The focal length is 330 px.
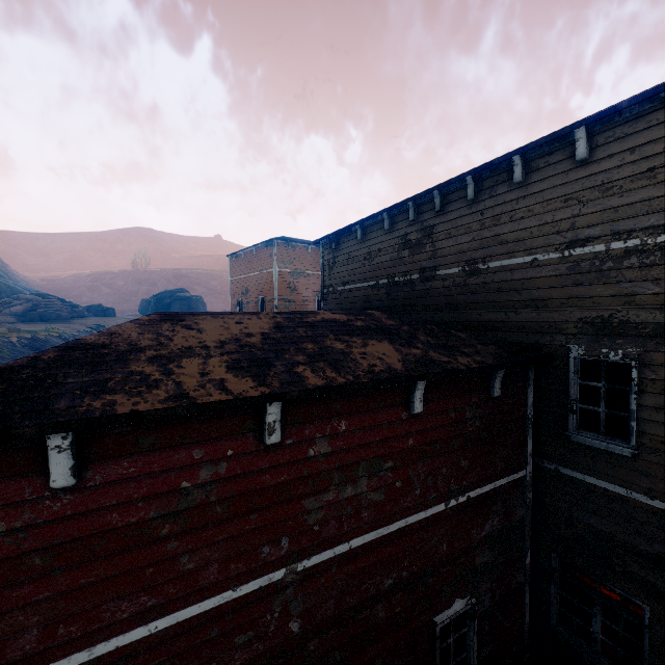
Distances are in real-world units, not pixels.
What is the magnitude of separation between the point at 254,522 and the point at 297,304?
2200 cm

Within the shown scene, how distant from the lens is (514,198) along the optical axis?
681 centimetres

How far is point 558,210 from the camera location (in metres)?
6.12

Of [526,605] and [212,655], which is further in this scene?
[526,605]

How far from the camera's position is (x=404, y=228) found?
9.66m

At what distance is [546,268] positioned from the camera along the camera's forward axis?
6340 mm

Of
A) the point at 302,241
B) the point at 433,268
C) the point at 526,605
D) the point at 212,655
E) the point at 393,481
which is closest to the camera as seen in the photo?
the point at 212,655

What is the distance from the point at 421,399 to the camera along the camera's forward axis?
4629 mm

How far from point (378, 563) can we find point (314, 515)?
1.36m

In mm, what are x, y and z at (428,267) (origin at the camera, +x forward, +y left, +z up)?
(8898, -2572, 1738)

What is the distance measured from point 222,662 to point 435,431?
143 inches

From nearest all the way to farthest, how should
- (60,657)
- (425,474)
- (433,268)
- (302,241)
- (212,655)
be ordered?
1. (60,657)
2. (212,655)
3. (425,474)
4. (433,268)
5. (302,241)

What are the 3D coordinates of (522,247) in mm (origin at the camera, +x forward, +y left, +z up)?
(6715, -3830, 1710)

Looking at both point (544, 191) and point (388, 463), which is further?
point (544, 191)

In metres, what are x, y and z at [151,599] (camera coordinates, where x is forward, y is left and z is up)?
(3.12, 1.70, -2.50)

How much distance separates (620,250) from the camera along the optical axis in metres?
5.34

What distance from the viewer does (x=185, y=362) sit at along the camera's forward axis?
366 cm

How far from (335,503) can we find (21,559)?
292 cm

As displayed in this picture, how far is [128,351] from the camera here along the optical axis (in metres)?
3.66

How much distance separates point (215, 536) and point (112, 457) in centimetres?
131

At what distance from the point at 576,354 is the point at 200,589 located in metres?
6.59

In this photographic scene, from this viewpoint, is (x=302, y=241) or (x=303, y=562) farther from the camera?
(x=302, y=241)

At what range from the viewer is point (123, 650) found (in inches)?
119
